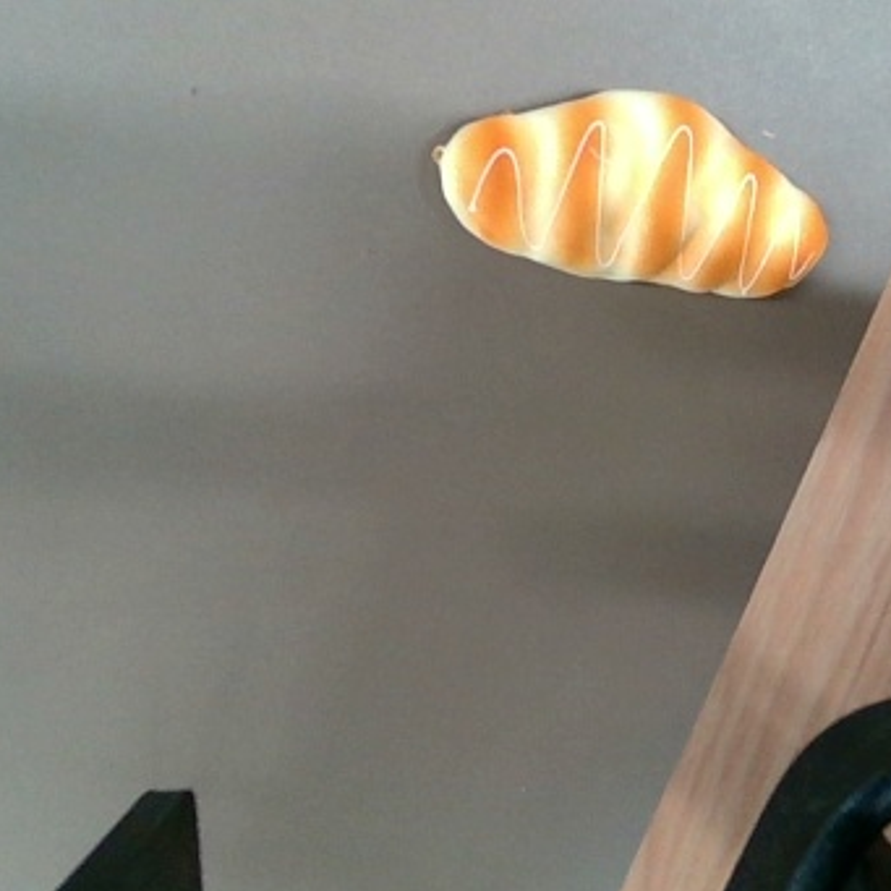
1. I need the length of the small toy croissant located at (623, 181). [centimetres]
That's around 13.1 cm.
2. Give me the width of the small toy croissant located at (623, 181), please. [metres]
My estimate is 0.060 m.
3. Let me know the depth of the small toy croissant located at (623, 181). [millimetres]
Roughly 319 mm.
